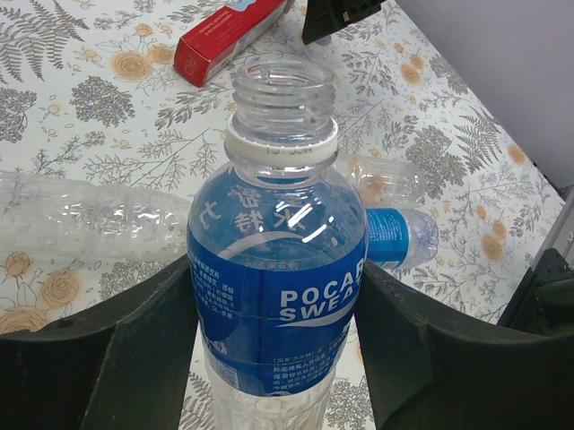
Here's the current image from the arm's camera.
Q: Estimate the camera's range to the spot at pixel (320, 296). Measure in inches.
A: 4.0 inches
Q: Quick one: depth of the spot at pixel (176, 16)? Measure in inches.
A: 17.3 inches
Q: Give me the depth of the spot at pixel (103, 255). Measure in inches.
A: 11.9 inches
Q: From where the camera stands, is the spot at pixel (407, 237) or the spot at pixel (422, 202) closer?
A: the spot at pixel (407, 237)
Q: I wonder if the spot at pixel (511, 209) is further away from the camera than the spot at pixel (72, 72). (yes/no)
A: yes
